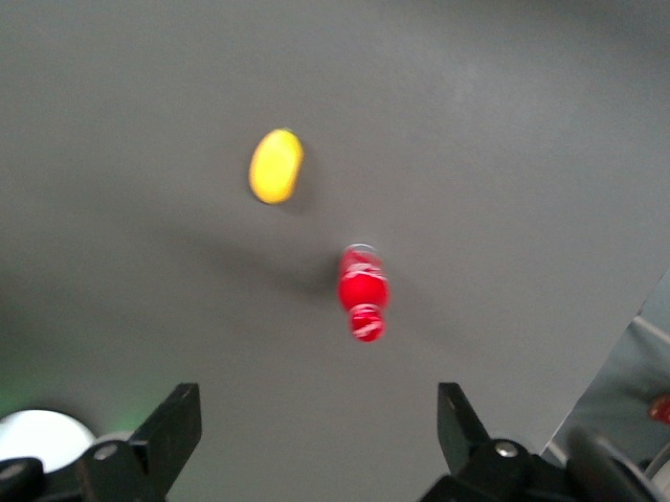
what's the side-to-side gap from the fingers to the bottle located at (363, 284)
Close to 31 mm right.
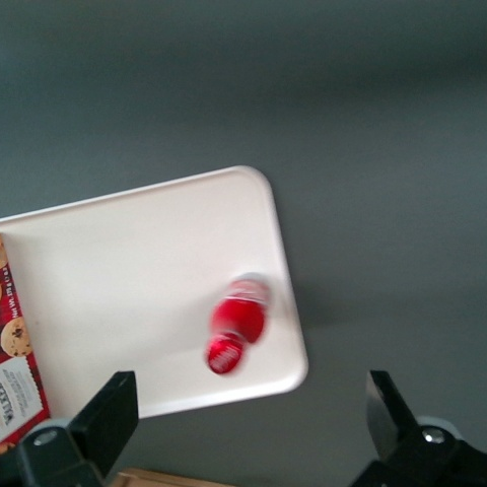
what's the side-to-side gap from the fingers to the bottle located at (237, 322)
Close to 19 mm left.
